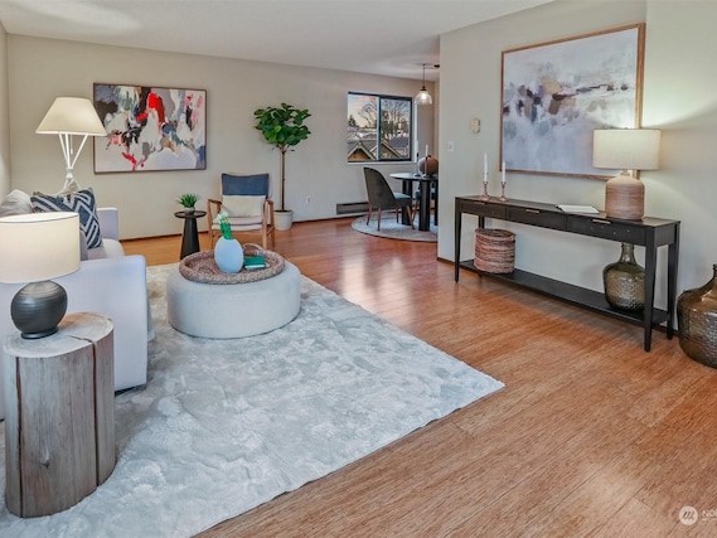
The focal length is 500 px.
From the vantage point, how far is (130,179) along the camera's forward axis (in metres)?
6.36

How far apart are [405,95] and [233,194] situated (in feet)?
13.1

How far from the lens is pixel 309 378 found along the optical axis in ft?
8.71

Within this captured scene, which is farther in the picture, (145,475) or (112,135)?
(112,135)

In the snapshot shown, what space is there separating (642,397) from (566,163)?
2065 mm

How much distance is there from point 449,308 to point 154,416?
2308 mm

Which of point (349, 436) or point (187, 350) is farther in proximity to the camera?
point (187, 350)

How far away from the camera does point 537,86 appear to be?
405cm

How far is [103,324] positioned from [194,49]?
207 inches

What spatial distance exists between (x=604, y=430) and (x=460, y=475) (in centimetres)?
76

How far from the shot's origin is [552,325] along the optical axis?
3475 millimetres

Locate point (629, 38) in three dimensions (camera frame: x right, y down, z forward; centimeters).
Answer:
(184, -157, 335)

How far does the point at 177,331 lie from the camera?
3.27m

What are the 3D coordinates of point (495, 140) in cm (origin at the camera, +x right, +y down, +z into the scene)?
(126, -118, 454)

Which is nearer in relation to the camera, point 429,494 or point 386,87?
point 429,494

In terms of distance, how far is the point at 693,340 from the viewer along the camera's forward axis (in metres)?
2.83

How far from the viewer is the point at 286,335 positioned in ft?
10.6

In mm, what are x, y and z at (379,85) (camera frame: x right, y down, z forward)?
(356, -3040, 8229)

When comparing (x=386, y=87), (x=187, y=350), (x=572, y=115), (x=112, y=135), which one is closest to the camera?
(x=187, y=350)

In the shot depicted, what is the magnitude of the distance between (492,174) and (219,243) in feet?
8.55

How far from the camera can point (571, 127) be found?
3811 mm

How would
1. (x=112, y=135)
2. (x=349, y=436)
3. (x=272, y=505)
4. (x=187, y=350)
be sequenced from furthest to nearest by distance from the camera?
(x=112, y=135)
(x=187, y=350)
(x=349, y=436)
(x=272, y=505)

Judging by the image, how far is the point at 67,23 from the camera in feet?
16.1
